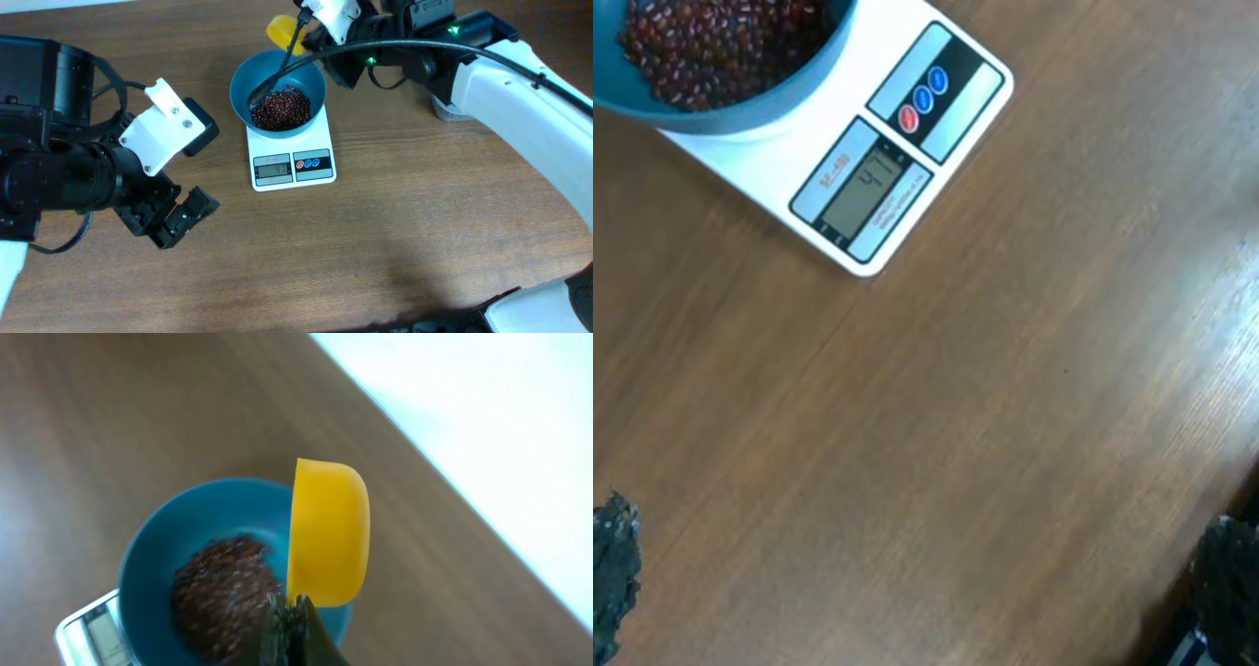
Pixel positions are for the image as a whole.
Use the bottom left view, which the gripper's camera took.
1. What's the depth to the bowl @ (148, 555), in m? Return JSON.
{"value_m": 0.237}
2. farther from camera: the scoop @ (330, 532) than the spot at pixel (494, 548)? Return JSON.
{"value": false}
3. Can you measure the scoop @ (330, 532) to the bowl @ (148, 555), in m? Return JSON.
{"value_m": 0.186}
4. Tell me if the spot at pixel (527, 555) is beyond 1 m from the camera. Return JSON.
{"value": false}
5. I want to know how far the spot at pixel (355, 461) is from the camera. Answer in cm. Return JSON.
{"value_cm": 42.7}
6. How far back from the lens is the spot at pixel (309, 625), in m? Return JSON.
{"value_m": 0.070}
